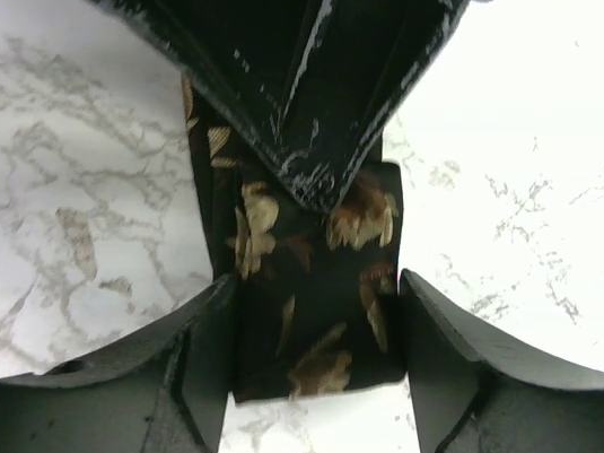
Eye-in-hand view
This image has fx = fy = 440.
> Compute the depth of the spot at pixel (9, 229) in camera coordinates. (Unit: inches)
about 6.2 in
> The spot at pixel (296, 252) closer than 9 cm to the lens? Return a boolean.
false
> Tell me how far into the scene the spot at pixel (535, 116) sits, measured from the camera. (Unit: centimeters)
about 16.4 cm
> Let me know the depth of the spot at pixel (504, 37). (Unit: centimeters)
about 15.5 cm
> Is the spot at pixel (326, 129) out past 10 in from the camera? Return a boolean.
false
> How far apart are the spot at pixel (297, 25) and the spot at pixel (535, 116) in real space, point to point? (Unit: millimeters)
about 113 mm
